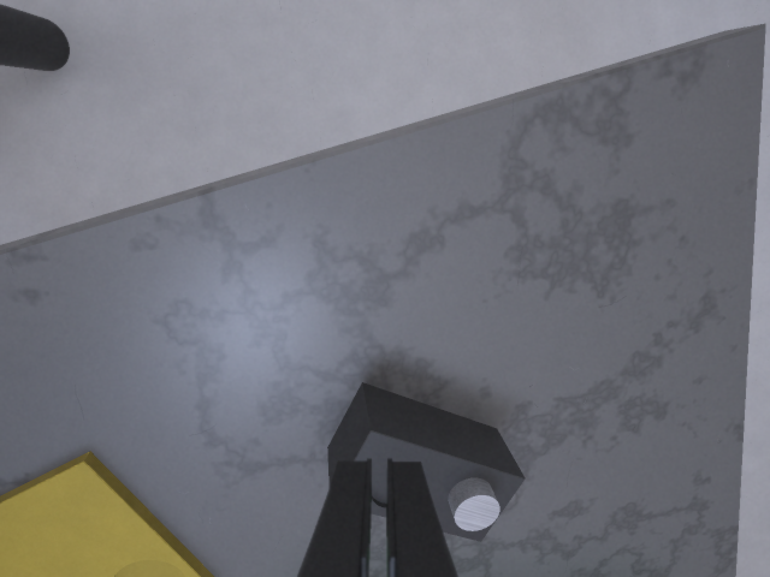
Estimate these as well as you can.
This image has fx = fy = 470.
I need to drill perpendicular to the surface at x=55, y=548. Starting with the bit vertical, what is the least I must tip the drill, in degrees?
0
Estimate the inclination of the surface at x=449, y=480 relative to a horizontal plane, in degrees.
1
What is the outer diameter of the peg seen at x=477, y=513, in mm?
26
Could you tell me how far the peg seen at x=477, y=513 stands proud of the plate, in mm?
13
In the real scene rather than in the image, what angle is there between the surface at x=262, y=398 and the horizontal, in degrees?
0
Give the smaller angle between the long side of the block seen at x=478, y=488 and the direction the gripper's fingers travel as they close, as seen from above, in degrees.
26
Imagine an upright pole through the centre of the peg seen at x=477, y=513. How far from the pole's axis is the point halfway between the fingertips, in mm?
140
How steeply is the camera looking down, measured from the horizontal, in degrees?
67
